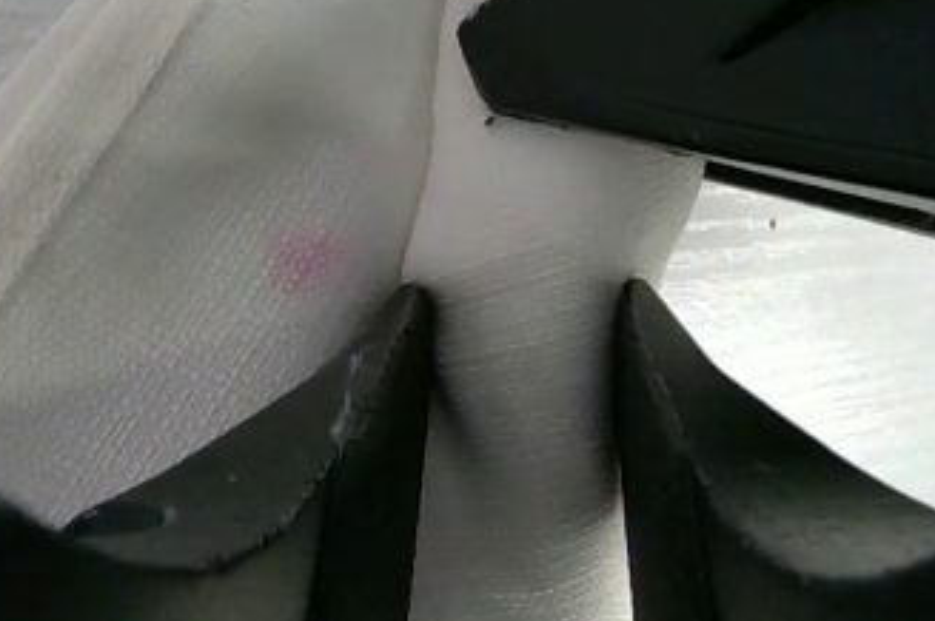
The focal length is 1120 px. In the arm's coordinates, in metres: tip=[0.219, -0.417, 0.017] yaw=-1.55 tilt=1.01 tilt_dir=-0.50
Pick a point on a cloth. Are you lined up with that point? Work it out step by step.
Cloth: at (243, 141)
Where the gripper would land if lowered vertically: (510, 306)
Offset right in the image ≈ -0.033 m
Offset up in the image ≈ 0.023 m
Image right, in the arm's axes = (cos(yaw), sin(yaw)) = (cos(-1.55), sin(-1.55)) = (0.021, -1.000)
Image up, in the arm's axes = (-sin(yaw), cos(yaw)) = (1.000, 0.021)
Move = offset right × image right + offset up × image up = -0.033 × (0.021, -1.000) + 0.023 × (1.000, 0.021) = (0.022, 0.033) m
Goal = tip + move = (0.219, -0.417) + (0.022, 0.033) = (0.241, -0.384) m
Length of the move = √(0.022² + 0.033²) = 0.040 m
Lined up (within 0.02 m)? 0.040 ≥ 0.02, so no
